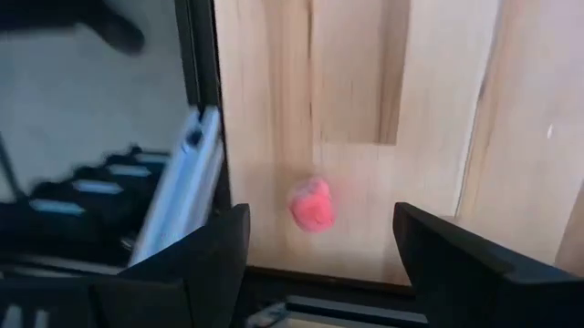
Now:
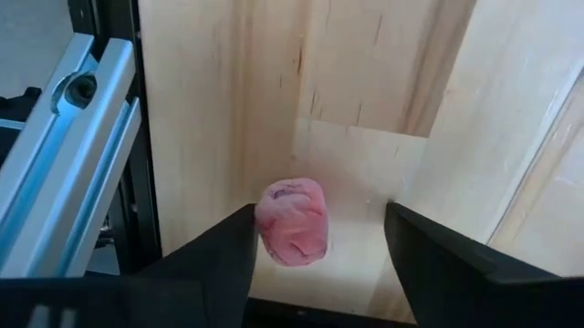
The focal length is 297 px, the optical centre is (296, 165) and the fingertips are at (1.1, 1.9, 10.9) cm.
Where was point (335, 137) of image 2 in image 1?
[337, 152]
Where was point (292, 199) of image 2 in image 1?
[308, 188]
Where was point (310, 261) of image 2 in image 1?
[324, 227]
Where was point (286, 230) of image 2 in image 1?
[304, 206]
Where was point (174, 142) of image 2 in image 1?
[242, 163]
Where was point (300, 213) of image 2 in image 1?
[313, 195]
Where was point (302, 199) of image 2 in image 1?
[314, 188]
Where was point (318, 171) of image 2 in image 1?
[329, 177]
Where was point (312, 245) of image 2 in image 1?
[323, 215]
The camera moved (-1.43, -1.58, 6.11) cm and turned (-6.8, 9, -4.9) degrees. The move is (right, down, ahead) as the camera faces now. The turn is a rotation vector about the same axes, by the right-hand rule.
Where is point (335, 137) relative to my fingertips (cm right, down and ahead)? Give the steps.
Same point in image 1: (337, 152)
Lens distortion: small
Without the rotation = (337, 152) rotated by (6.8, -9, 4.9) degrees = (293, 118)
Parallax in x = 293 - 335 = -42 px
Pixels from centre = 293 - 296 = -3 px
Depth = (focal length · move right - pixels from centre · move ahead) / parallax = (297 · (-1.43) - (-3) · 6.11) / (-42) = (-424.71 - (-18.33)) / (-42) = -406.38 / (-42) = 9.7 cm
Right of the camera = (x - centre x) · depth / focal length = (335 - 296) · 9.7 / 297 = 1.3 cm
Down from the camera = (y - centre y) · depth / focal length = (137 - 165) · 9.7 / 297 = -0.9 cm
Offset = (right, down, depth) - fingertips = (1.3, -0.9, 9.7) - (1.1, 1.9, 10.9) = (0.2, -2.8, -1.2) cm
Is that point where the fingertips would close? no
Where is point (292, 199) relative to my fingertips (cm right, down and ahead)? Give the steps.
Same point in image 1: (308, 188)
Lens distortion: small
Without the rotation = (308, 188) rotated by (6.8, -9, 4.9) degrees = (261, 152)
Parallax in y = 152 - 199 = -47 px
Pixels from centre = 152 - 165 = -13 px
Depth = (focal length · move down - pixels from centre · move ahead) / parallax = (297 · (-1.58) - (-13) · 6.11) / (-47) = (-469.26 - (-79.43)) / (-47) = -389.83 / (-47) = 8.3 cm
Right of the camera = (x - centre x) · depth / focal length = (292 - 296) · 8.3 / 297 = -0.1 cm
Down from the camera = (y - centre y) · depth / focal length = (199 - 165) · 8.3 / 297 = 1.0 cm
Offset = (right, down, depth) - fingertips = (-0.1, 1.0, 8.3) - (1.1, 1.9, 10.9) = (-1.2, -0.9, -2.6) cm
Is that point where the fingertips would close? maybe
